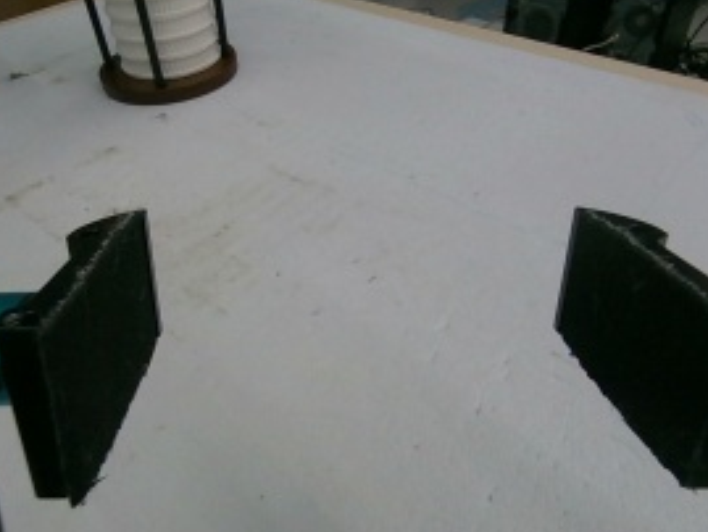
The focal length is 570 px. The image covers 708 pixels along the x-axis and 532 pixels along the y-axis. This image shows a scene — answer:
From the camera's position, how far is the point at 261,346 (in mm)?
236

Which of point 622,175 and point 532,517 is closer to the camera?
point 532,517

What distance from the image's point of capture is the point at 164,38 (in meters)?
0.396

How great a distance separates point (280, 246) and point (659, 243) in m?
0.211

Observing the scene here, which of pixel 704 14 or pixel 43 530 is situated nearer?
pixel 43 530

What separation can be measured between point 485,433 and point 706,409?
136mm

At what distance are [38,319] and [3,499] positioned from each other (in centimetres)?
16.2

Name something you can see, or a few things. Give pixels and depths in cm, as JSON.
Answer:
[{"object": "white table mat", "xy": [388, 159], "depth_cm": 34.4}]

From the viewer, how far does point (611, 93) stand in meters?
0.401

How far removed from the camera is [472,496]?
188mm

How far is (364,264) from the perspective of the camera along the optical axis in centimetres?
27.4

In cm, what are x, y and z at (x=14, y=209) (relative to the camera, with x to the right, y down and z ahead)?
(-19.5, -3.3, 31.5)

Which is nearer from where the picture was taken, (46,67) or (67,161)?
(67,161)

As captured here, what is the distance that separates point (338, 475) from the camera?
0.193 meters

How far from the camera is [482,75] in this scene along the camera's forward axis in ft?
1.410

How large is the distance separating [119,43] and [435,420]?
355mm

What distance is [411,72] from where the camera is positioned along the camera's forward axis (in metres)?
0.437

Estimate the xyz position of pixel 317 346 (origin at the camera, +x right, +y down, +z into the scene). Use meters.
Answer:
(-0.016, 0.033, 0.236)
